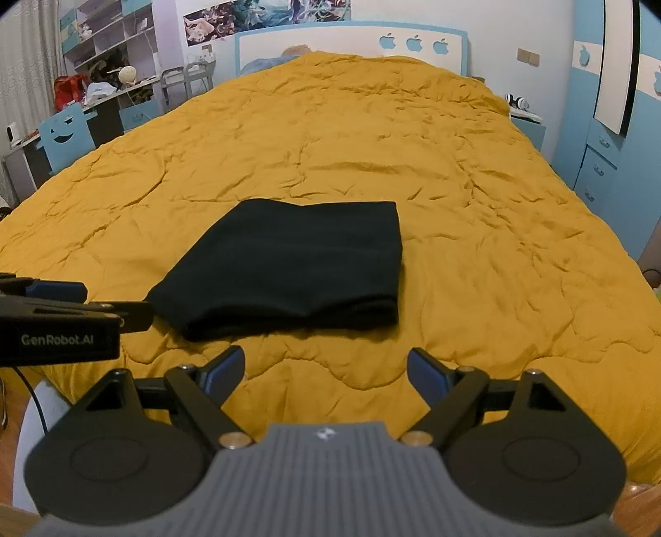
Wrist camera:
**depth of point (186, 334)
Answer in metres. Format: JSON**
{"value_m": 0.242}

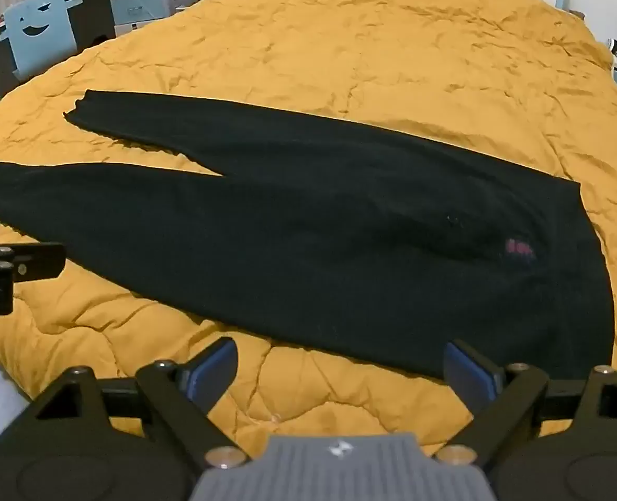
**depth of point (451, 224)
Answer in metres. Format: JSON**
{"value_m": 0.359}

